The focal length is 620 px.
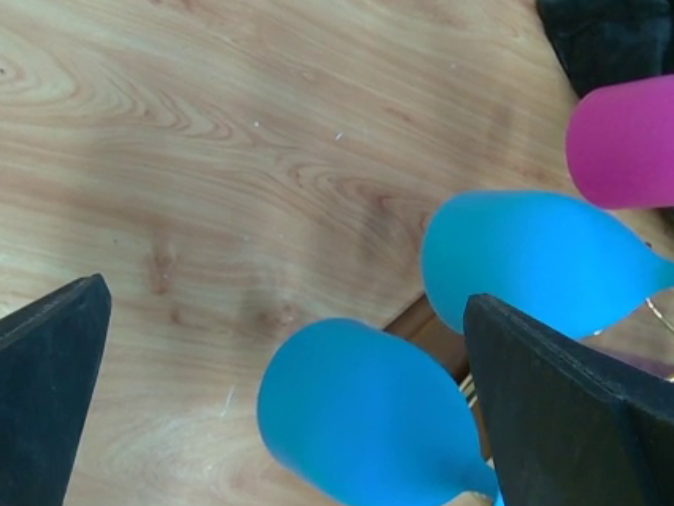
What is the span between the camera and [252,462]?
16.31 inches

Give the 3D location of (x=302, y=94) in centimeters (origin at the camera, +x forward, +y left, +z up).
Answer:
(43.4, 2.5, 11.3)

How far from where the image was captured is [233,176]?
16.08 inches

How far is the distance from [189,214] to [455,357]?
23.5 cm

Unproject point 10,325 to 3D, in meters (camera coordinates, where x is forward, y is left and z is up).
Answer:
(0.106, 0.058, -0.013)

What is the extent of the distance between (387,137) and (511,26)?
0.554ft

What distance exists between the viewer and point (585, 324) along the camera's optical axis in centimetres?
30.2

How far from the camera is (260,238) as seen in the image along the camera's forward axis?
0.418m

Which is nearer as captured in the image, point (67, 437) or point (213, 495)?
point (67, 437)

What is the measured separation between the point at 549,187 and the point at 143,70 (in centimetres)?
36.0

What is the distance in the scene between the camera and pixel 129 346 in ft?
1.226

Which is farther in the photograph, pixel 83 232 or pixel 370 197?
pixel 370 197

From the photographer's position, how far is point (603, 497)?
88 millimetres

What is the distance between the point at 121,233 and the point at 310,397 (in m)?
0.167

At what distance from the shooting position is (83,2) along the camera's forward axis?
35.9 centimetres

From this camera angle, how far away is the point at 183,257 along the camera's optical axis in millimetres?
391

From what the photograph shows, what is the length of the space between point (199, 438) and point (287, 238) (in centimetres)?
14.3

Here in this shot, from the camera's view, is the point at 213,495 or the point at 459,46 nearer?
the point at 213,495

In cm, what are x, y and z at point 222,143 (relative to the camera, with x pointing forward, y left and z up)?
(40.5, 7.6, 7.3)

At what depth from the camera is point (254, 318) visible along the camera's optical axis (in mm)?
416

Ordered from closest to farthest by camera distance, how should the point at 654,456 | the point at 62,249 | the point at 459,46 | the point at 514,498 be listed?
1. the point at 654,456
2. the point at 514,498
3. the point at 62,249
4. the point at 459,46

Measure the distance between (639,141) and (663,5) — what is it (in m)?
0.220

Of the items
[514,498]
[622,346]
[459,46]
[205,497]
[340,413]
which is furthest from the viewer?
[622,346]
